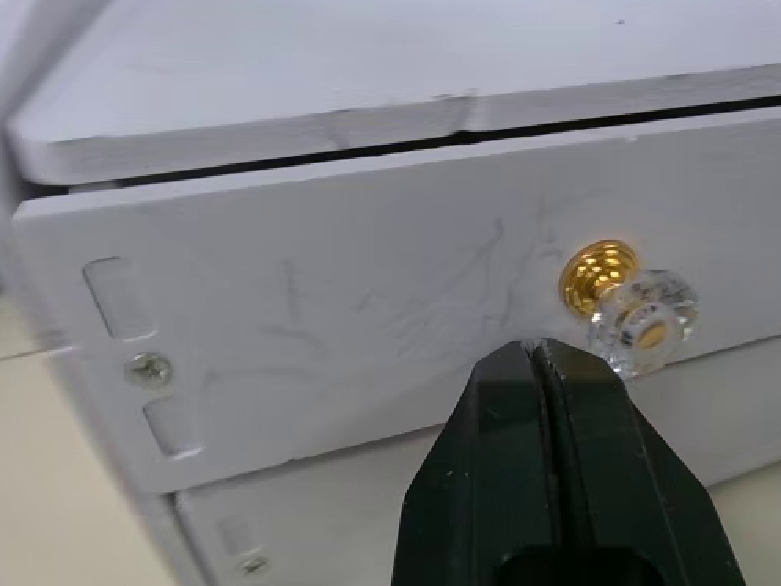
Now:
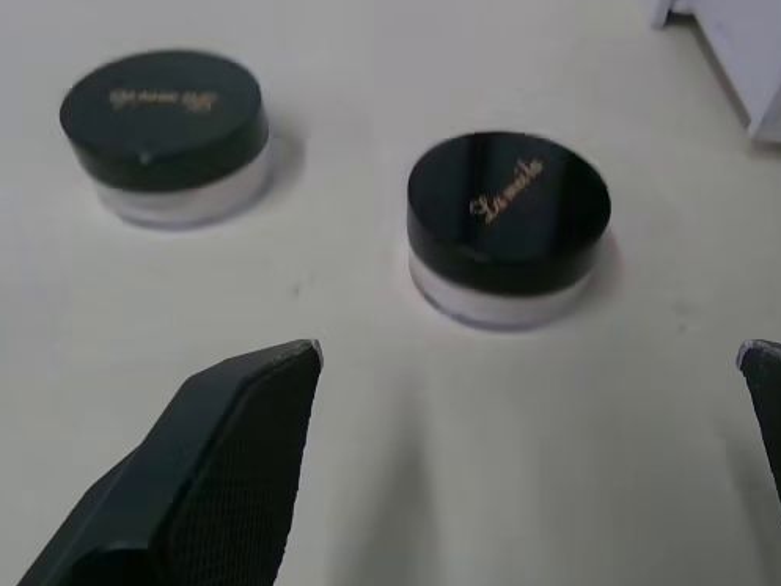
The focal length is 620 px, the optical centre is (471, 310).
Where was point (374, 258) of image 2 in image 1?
out of view
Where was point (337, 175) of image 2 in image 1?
out of view
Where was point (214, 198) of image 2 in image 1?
out of view
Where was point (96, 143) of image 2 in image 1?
out of view
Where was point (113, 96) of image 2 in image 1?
out of view
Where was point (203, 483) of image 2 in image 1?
on the gripper
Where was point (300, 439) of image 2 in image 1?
on the gripper
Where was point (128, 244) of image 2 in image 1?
out of view
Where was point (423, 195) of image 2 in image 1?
out of view
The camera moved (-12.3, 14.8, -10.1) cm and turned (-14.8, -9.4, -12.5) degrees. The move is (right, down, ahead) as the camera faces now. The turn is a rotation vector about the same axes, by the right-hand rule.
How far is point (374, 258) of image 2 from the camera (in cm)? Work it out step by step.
Match in image 1: out of view, so can't triangulate
Estimated depth ~ 18.2 cm
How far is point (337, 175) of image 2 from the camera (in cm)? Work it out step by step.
Match in image 1: out of view, so can't triangulate
Estimated depth ~ 20.5 cm
